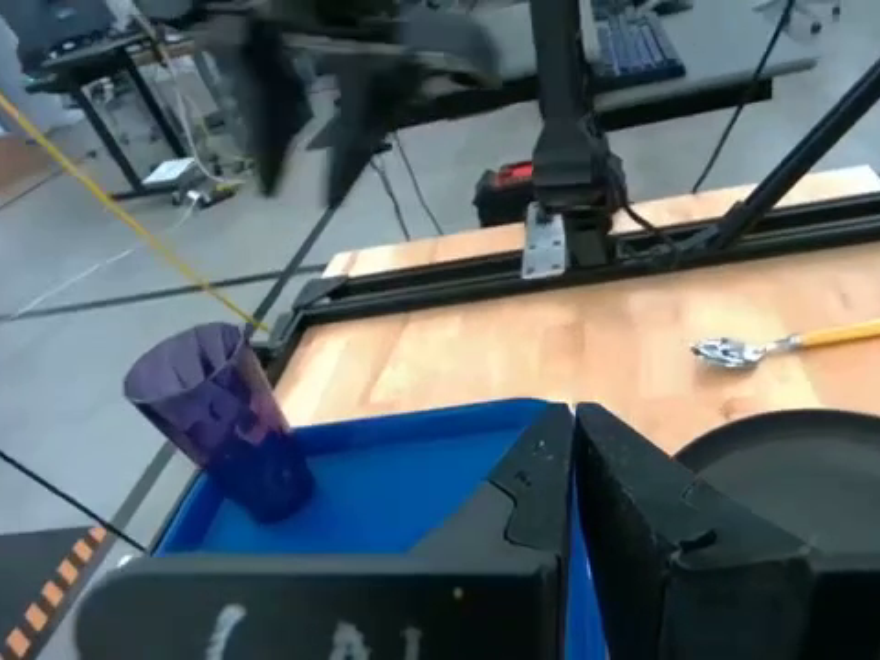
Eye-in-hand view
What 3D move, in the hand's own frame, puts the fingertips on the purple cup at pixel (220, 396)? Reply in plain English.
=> The fingertips will meet the purple cup at pixel (220, 396) after a gripper-frame move of 23.0cm left, 13.2cm down and 29.1cm forward.
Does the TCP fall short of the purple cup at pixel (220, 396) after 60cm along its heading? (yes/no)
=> No.
